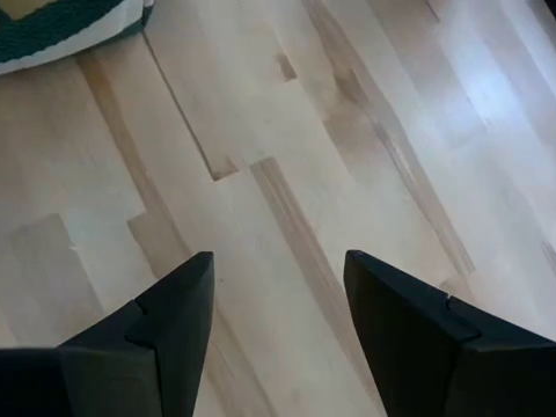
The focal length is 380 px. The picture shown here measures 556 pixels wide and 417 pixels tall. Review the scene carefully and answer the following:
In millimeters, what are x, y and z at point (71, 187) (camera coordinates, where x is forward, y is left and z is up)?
(205, 117, 12)

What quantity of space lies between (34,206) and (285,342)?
0.532 feet

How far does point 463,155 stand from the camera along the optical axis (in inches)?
11.65

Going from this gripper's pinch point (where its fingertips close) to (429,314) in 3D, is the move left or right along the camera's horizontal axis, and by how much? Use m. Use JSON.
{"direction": "right", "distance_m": 0.025}

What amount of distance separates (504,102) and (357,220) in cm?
17.6

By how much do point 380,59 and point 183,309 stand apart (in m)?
0.273

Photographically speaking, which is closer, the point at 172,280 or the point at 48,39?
the point at 172,280

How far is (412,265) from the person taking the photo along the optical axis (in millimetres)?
263

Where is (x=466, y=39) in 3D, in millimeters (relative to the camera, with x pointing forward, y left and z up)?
(322, -156, 140)

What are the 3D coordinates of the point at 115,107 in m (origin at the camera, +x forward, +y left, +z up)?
(0.222, 0.099, 0.061)

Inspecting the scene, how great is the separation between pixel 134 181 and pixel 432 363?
0.190 m

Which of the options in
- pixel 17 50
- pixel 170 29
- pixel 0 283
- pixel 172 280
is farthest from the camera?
pixel 170 29

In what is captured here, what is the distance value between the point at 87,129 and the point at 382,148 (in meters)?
0.196

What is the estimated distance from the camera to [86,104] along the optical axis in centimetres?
21.7

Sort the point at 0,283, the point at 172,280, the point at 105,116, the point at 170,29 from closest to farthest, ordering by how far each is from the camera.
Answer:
the point at 172,280 → the point at 0,283 → the point at 105,116 → the point at 170,29

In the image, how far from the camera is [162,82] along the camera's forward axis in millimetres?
234

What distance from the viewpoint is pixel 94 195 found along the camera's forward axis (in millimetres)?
208

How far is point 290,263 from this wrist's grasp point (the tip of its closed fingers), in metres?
0.127

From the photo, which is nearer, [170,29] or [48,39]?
[48,39]

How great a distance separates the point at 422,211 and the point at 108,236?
209mm

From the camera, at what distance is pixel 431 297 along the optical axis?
0.080m

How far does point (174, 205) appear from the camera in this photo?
0.221m

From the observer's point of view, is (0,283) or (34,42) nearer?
(34,42)

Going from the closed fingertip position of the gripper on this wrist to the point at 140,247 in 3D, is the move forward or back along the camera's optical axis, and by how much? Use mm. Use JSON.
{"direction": "forward", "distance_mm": 101}

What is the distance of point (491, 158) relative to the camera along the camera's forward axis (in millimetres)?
304

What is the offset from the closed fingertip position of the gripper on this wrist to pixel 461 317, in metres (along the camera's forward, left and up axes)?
(-0.039, -0.031, -0.002)

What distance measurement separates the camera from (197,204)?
0.225 metres
